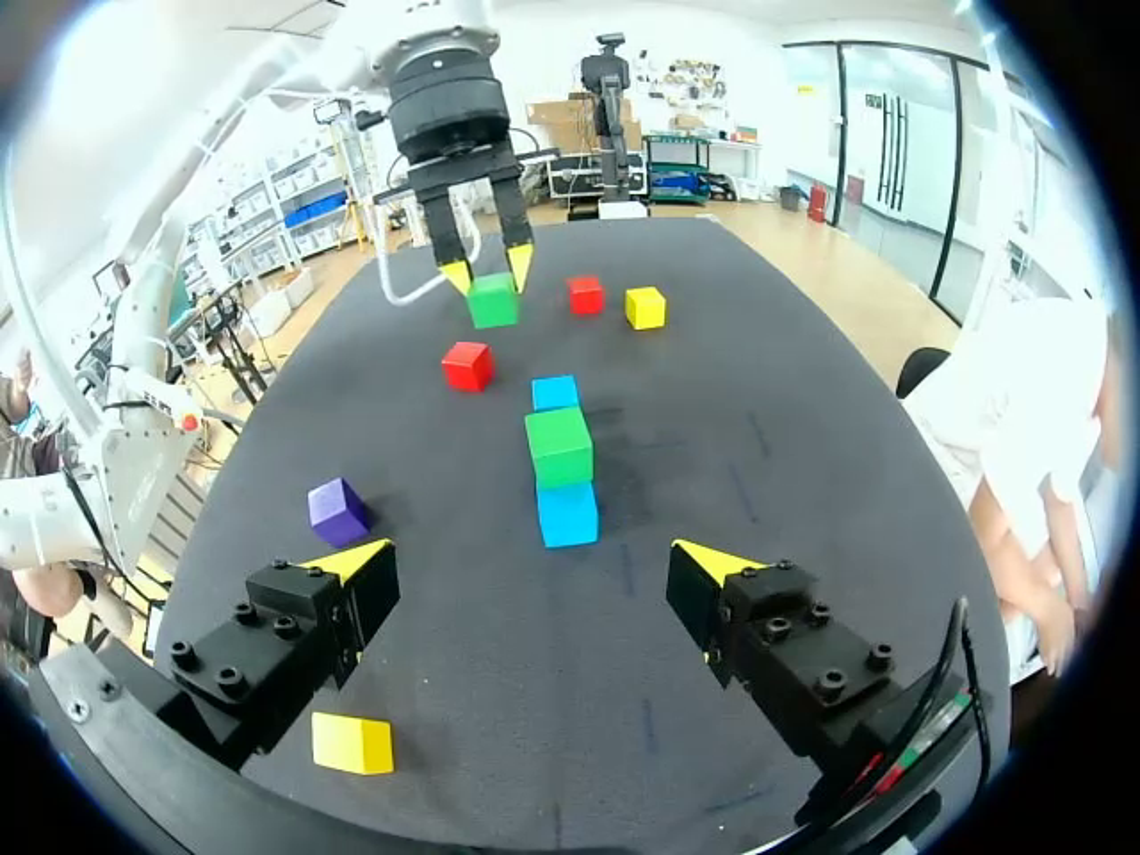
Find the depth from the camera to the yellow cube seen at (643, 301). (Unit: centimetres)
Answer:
approximately 33.3 centimetres
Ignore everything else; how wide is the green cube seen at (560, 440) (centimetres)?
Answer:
approximately 2.8 centimetres
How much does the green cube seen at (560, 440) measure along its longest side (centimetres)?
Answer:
approximately 4.0 centimetres
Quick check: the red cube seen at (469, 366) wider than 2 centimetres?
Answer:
yes
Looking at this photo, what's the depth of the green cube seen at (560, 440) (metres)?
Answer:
approximately 0.185 metres
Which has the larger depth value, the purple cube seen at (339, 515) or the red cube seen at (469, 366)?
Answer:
the red cube
